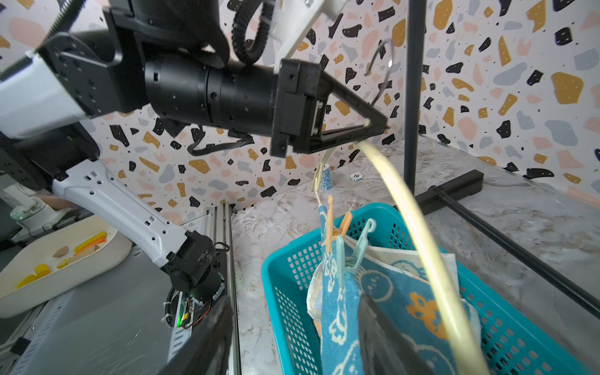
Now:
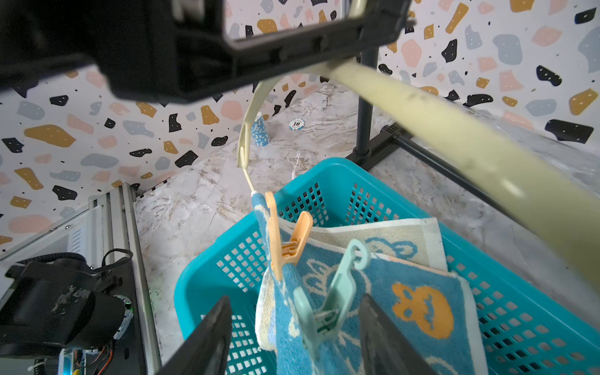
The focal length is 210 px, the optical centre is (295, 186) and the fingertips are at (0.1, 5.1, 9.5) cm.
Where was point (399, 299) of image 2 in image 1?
[413, 303]
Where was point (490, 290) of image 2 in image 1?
[503, 327]
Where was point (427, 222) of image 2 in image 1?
[446, 256]
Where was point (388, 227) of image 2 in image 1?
[416, 255]
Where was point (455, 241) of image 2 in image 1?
[474, 280]
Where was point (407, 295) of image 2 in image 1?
[420, 303]
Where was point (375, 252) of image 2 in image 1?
[402, 269]
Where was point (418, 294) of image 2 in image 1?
[430, 304]
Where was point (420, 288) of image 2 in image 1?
[432, 301]
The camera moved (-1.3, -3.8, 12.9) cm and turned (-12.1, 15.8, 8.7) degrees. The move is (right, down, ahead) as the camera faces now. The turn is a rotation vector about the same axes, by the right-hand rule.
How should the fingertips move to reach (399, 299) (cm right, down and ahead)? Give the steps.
Match in image 1: (413, 303)
Lens distortion: small
Corrected for the turn = (413, 303) rotated by (12.1, -15.8, -8.7) degrees = (350, 230)
Disparity in y = 230 - 299 = -69 px
Pixels from centre = 230 - 186 = 44 px
Depth = (focal length * move down - pixels from centre * move ahead) / disparity = (210 * (-3.8) - 44 * 12.9) / (-69) = (-798 - 567.6) / (-69) = -1365.6 / (-69) = 19.8 cm
Right of the camera ≈ 9.9 cm
Down from the camera ≈ 9.9 cm
Offset = (right, down, depth) - fingertips = (9.9, 9.9, 19.8) - (0.1, 5.1, 9.5) = (9.8, 4.8, 10.3) cm
Would the fingertips close on that exact spot? no
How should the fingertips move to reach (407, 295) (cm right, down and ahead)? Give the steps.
Match in image 1: (420, 303)
Lens distortion: small
Corrected for the turn = (420, 303) rotated by (12.1, -15.8, -8.7) degrees = (355, 229)
Disparity in y = 229 - 295 = -66 px
Pixels from centre = 229 - 186 = 43 px
Depth = (focal length * move down - pixels from centre * move ahead) / disparity = (210 * (-3.8) - 43 * 12.9) / (-66) = (-798 - 554.7) / (-66) = -1352.7 / (-66) = 20.5 cm
Right of the camera ≈ 10.9 cm
Down from the camera ≈ 9.9 cm
Offset = (right, down, depth) - fingertips = (10.9, 9.9, 20.5) - (0.1, 5.1, 9.5) = (10.8, 4.8, 11.0) cm
Would the fingertips close on that exact spot? no
